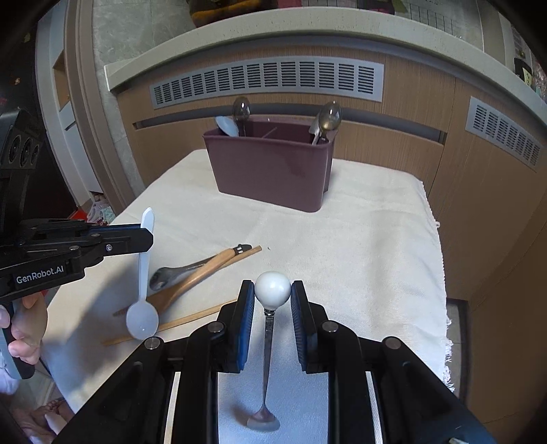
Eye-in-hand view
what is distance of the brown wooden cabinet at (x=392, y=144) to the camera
Around 34.1cm.
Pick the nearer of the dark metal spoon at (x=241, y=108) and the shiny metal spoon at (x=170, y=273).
The shiny metal spoon.
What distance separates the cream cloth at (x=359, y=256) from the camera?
Around 22.7cm.
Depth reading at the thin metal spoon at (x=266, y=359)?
Around 15.1cm.
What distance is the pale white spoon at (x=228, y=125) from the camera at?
Around 29.6cm.
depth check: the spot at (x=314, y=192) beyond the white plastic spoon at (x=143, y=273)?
Yes.
